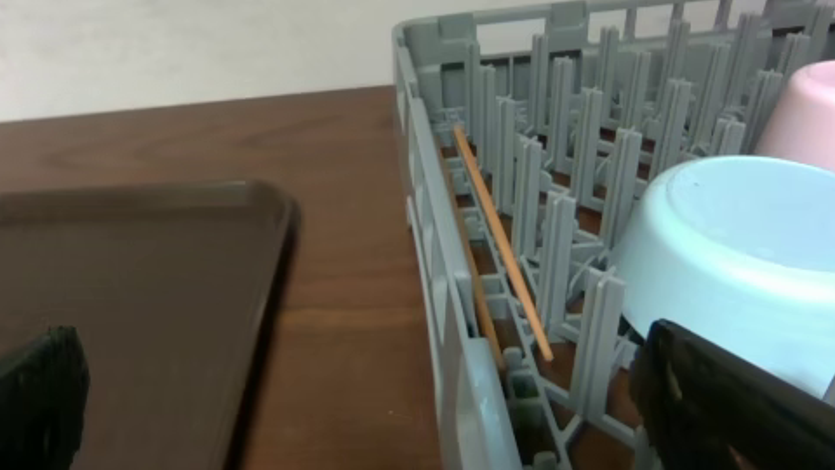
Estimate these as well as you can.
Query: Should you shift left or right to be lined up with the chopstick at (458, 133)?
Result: Right, I think.
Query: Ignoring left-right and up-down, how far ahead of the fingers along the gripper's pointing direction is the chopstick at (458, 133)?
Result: Estimated 37.2 cm.
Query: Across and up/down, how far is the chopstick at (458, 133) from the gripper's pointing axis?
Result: In the tool frame, pointing the fingers straight at the chopstick at (458, 133) calls for a shift of 8.7 cm to the right and 9.9 cm down.
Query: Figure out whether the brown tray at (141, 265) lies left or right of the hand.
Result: Should be left.
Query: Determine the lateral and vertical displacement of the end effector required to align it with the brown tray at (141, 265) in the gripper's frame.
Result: You'd move 14.9 cm to the left and 15.5 cm down.
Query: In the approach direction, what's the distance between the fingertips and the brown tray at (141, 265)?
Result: The brown tray at (141, 265) is 25.8 cm ahead.
